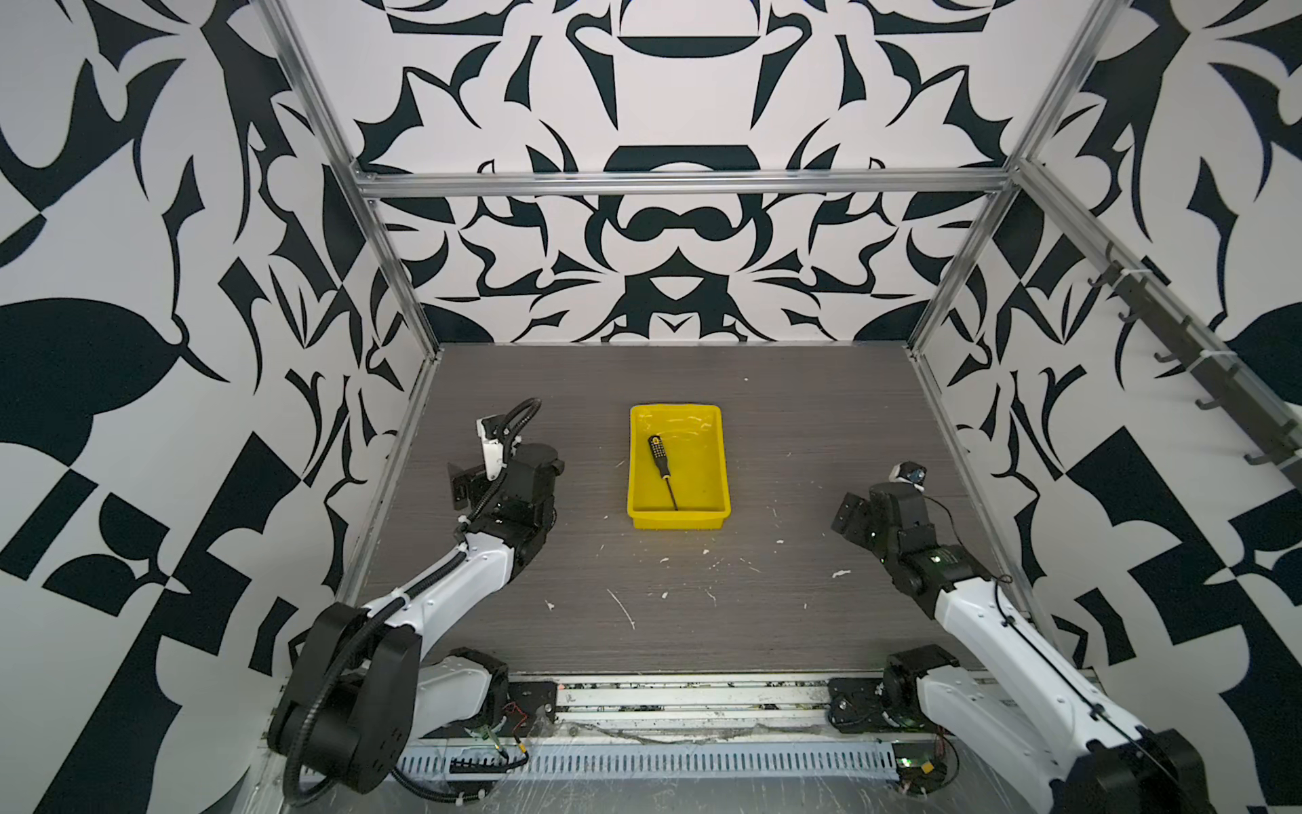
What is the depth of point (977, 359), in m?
1.061
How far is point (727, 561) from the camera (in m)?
0.899
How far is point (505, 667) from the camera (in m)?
0.689
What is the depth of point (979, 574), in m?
0.575
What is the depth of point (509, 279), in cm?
114.4
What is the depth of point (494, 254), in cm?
109.3
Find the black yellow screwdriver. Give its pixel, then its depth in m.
(657, 446), 1.018 m
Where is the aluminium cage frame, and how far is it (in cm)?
(1023, 178), 89.8 cm
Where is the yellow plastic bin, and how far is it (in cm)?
(692, 436), 107.0 cm
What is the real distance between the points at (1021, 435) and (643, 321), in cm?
79.4
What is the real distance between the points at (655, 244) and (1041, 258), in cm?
70.0
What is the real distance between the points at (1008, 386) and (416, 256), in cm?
120.8
